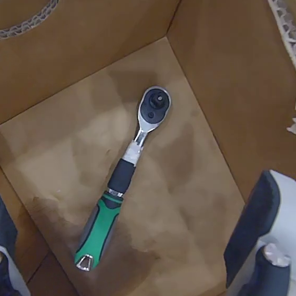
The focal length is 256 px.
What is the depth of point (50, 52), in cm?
17.3
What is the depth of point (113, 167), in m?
0.27
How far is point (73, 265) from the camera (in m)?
0.28
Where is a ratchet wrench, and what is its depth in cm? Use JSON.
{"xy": [122, 181], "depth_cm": 25.4}
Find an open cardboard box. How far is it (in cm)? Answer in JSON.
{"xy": [124, 6], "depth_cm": 16.2}
